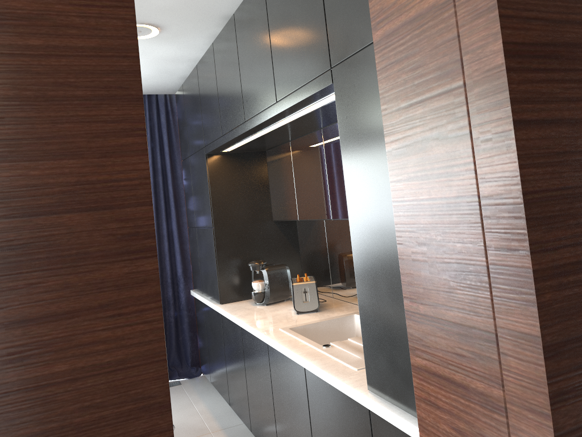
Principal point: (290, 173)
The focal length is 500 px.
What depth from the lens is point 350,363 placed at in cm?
207

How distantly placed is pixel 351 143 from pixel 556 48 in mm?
833

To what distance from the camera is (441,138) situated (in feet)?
3.64

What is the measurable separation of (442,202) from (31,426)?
868mm

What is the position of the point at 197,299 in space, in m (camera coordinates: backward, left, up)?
(-4.40, 0.82, -1.10)

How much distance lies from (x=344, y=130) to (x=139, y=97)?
118cm

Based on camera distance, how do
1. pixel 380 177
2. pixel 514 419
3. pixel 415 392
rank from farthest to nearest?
pixel 380 177 > pixel 415 392 > pixel 514 419

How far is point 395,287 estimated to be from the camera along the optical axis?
61.8 inches

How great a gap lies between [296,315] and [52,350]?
2.56 meters

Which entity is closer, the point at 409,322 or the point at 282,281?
the point at 409,322

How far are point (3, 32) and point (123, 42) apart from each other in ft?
0.46

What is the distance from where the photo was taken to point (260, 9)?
2464mm

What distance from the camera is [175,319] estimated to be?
452 centimetres

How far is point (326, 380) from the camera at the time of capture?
2014 mm

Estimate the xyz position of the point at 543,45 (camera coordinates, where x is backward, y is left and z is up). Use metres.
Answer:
(-0.98, -0.49, 0.25)

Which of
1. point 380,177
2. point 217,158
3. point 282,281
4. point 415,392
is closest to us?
point 415,392

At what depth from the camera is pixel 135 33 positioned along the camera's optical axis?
26.6 inches

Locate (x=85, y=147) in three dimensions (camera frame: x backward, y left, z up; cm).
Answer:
(-64, 26, 3)

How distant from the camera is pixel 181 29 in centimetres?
303

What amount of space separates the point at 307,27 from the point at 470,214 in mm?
1200

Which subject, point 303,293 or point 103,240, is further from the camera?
point 303,293

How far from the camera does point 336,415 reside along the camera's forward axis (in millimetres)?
2020
